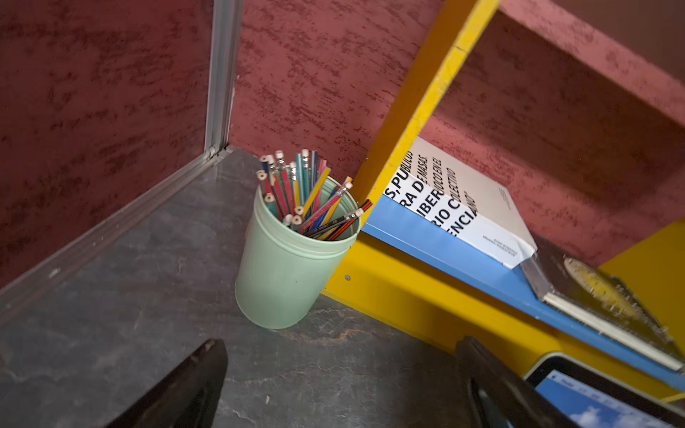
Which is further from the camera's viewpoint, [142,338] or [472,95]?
[472,95]

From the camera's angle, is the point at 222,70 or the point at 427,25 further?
the point at 222,70

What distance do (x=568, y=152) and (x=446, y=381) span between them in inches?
16.79

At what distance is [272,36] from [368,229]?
372 mm

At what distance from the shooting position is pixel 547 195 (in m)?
0.48

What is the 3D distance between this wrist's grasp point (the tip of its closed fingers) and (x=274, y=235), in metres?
0.13

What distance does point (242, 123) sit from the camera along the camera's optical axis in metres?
0.52

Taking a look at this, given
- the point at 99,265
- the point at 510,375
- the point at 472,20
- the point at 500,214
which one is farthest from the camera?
the point at 500,214

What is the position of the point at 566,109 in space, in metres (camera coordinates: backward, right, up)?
(-0.396, 0.373, 0.159)

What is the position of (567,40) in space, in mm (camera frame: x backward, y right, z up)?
(-350, 332, 235)

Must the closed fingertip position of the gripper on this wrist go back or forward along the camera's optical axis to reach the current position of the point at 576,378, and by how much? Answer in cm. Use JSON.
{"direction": "forward", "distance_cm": 6.6}

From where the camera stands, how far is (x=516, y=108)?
40.8 cm

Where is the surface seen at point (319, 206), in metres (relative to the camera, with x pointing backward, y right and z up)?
(-0.279, -0.024, 0.007)

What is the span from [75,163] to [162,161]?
0.486 ft

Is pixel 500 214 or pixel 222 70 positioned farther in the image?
pixel 222 70

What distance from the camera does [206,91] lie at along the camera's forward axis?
0.45 m

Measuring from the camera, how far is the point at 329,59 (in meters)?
0.42

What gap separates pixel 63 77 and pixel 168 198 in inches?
6.50

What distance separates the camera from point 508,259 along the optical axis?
1.060ft

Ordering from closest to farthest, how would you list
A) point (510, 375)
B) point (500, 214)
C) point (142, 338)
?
point (510, 375) → point (142, 338) → point (500, 214)

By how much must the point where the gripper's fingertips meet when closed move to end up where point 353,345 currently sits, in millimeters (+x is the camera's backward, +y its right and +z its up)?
(-226, 17, -116)

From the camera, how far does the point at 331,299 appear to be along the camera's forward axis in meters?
0.36

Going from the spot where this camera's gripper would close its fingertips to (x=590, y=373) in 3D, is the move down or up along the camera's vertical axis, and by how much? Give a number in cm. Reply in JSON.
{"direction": "down", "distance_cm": 5.0}

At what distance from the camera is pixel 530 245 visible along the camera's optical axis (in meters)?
0.30

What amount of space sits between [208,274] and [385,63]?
1.343 feet

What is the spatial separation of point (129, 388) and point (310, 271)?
184 mm

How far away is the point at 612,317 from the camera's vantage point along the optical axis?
0.31 m
